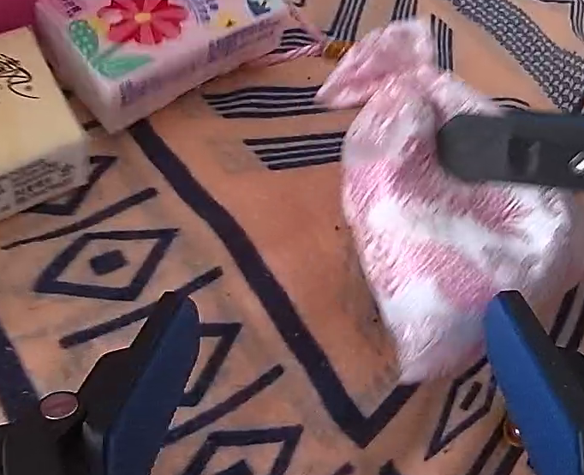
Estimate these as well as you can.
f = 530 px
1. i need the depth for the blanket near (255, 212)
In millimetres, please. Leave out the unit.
162
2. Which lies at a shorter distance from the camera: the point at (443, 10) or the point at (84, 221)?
point at (84, 221)
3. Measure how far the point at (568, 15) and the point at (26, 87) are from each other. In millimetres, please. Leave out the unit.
340
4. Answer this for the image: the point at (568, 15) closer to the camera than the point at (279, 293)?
No
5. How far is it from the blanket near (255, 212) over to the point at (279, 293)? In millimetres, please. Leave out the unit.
27
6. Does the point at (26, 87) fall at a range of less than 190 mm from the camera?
Yes
